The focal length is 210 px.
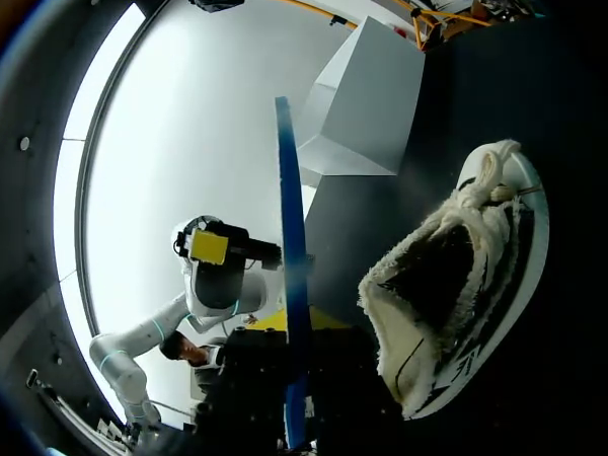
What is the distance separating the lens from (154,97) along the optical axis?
111.3 centimetres

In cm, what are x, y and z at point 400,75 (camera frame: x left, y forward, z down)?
(-16.8, 27.1, -26.5)

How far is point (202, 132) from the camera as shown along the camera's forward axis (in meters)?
1.296

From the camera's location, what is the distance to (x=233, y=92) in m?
1.255

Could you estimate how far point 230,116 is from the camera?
130.7 centimetres

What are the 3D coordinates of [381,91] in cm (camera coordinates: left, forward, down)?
(-12.3, 27.2, -21.6)

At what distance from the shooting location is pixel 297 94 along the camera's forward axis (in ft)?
4.434

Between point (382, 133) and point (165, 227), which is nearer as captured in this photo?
point (382, 133)

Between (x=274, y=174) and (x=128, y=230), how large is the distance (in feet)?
4.345

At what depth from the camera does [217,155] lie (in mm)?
1371

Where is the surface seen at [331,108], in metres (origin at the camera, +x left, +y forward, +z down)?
(-0.039, 0.264, -0.166)

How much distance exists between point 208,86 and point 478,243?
5.645 ft

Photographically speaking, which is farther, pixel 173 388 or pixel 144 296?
pixel 173 388

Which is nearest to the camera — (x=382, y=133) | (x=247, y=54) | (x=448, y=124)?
(x=448, y=124)

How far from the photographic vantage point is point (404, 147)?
302 mm

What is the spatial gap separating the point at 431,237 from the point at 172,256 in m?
1.793

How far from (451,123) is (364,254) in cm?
24.7

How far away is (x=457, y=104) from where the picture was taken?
0.200 m

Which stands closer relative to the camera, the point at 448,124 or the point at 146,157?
the point at 448,124

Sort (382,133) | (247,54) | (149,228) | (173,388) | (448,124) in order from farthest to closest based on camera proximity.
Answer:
(173,388)
(149,228)
(247,54)
(382,133)
(448,124)

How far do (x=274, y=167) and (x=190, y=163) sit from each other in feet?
2.054

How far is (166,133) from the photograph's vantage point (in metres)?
1.230

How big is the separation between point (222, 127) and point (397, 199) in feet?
4.659
